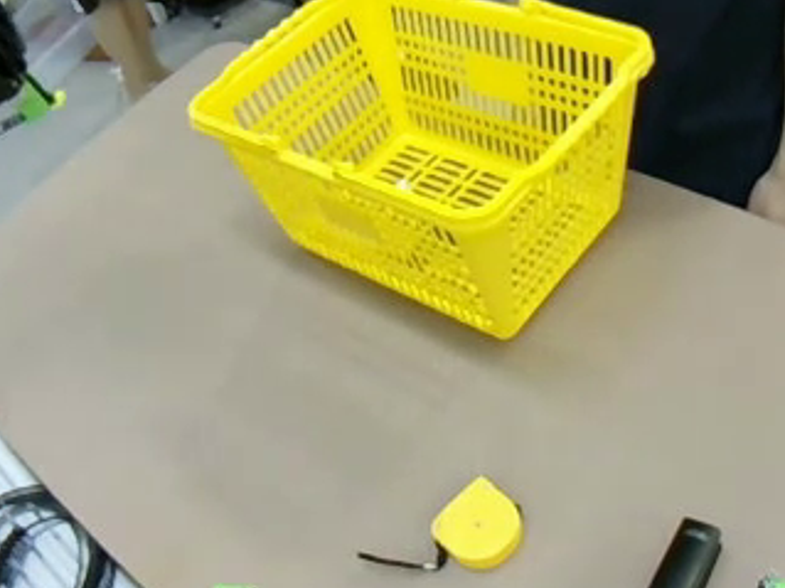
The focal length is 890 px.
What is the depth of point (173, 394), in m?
0.798
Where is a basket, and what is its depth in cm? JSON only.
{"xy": [431, 134], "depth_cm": 94.4}
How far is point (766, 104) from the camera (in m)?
0.966
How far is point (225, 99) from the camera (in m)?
0.776
